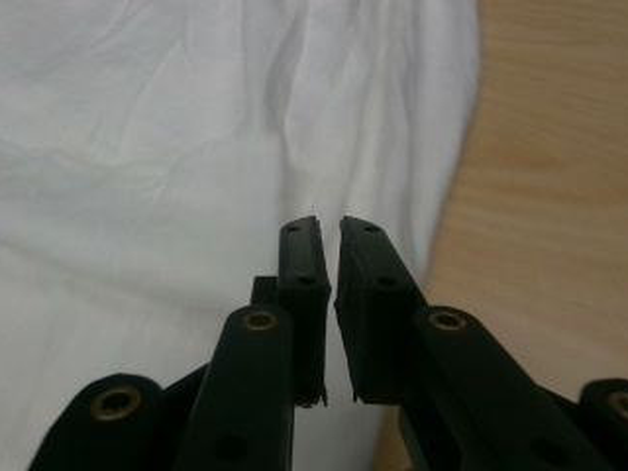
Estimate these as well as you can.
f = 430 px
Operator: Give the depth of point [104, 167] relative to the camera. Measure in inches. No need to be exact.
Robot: 8in or so.
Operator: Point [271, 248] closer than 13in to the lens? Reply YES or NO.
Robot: YES
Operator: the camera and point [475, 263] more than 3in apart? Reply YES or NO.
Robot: YES
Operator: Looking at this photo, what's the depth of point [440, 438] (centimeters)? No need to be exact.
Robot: Looks like 6cm.
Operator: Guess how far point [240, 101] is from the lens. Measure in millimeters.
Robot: Roughly 229mm from the viewpoint.
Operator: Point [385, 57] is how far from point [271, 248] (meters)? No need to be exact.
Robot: I get 0.14m.
